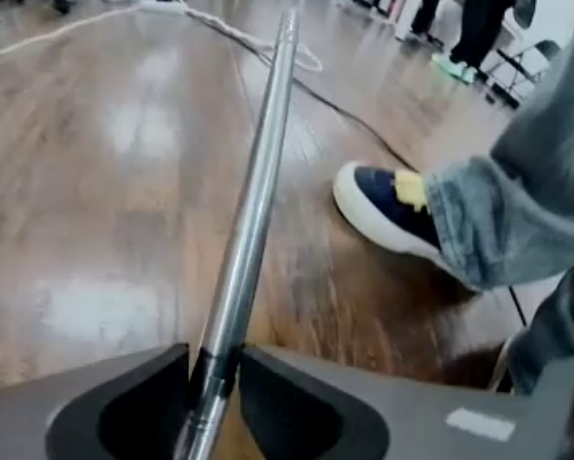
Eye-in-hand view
### So how far away from us is the dark shoe at pixel (395, 204) in this picture?
26.7 centimeters

### From this vantage point, how far off is point (390, 305)?
25.8 centimeters

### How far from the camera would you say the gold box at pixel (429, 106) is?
I can't spot any gold box.

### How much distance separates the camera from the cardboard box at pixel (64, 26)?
This photo doesn't show any cardboard box.

